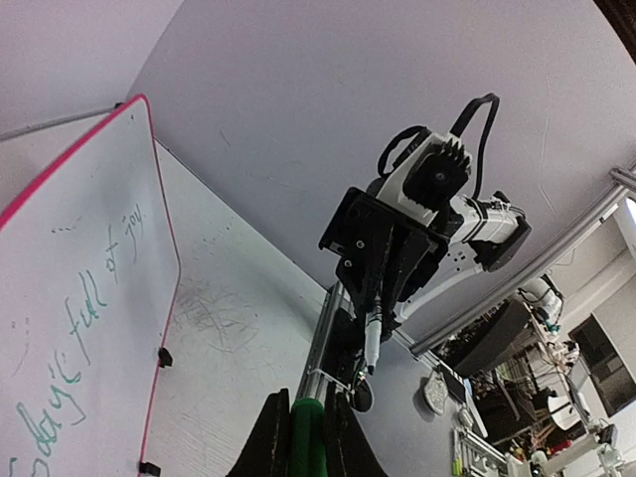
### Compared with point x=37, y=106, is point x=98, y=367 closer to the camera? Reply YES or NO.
YES

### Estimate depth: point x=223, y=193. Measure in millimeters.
approximately 817 mm

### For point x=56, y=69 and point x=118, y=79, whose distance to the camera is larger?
point x=118, y=79

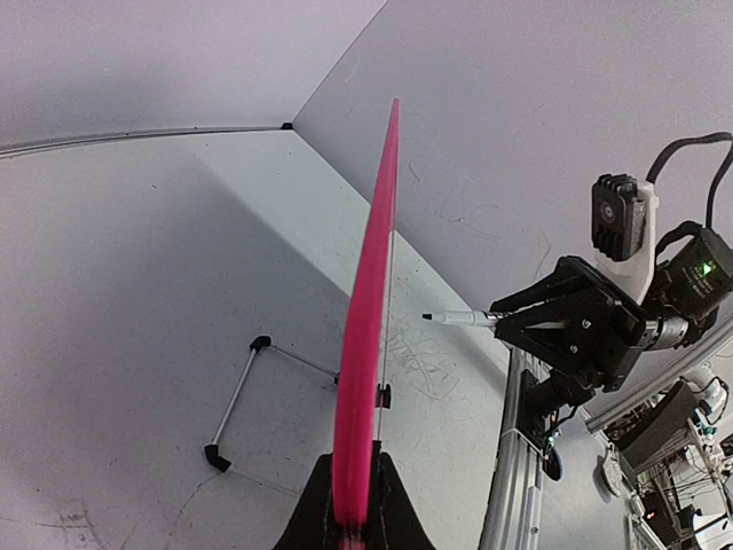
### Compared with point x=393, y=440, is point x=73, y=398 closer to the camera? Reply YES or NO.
YES

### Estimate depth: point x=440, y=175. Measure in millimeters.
approximately 807 mm

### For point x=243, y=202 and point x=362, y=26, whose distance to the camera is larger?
point x=362, y=26

